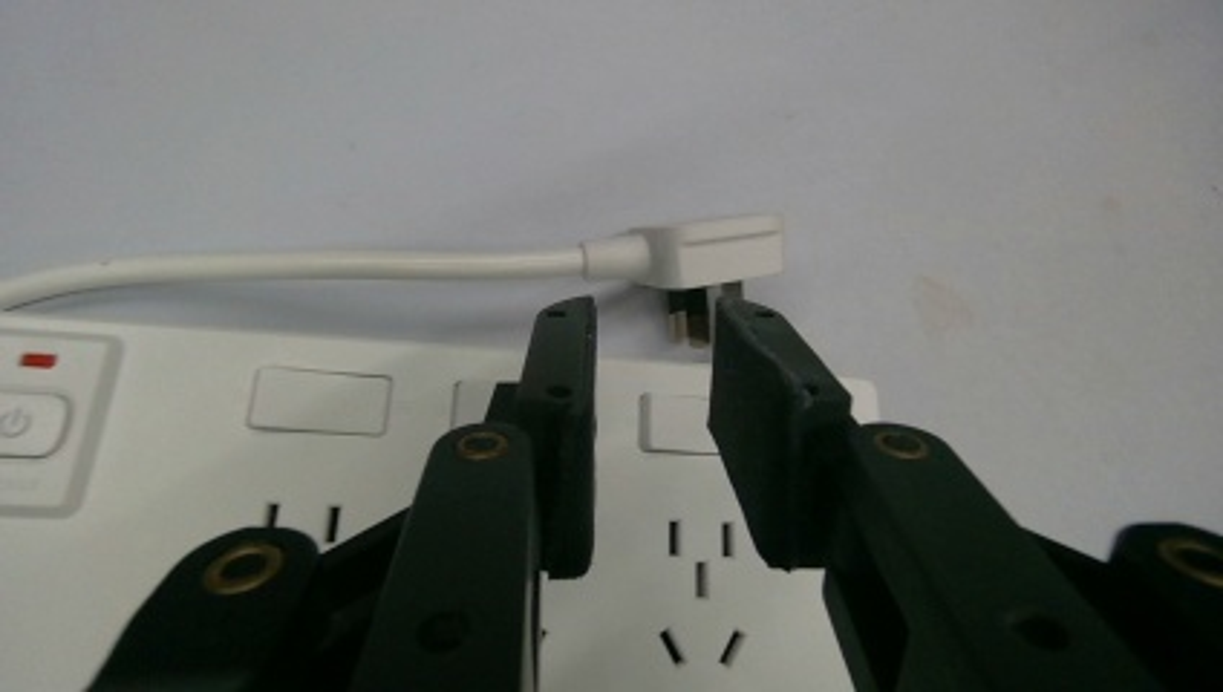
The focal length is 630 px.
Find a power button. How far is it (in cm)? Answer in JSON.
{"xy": [33, 410], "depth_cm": 12.9}
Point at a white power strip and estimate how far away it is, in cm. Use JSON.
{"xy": [197, 451], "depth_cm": 13.4}
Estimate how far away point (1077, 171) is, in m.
0.227
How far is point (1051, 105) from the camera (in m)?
0.235
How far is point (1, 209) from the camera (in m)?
0.165
